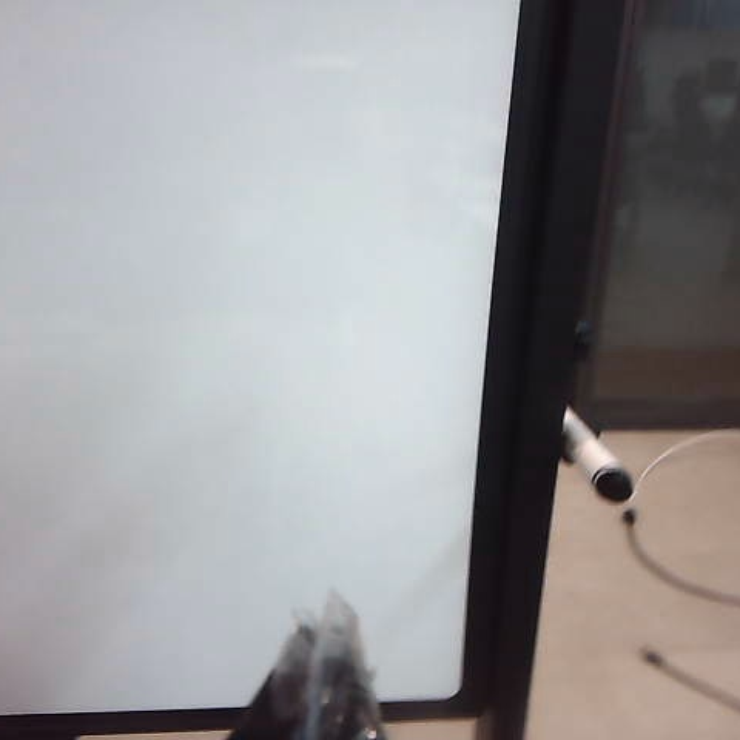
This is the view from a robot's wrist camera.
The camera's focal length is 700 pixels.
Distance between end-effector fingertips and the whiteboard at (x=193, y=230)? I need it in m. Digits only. 0.227
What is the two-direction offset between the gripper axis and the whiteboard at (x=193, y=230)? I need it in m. left 0.075; down 0.022
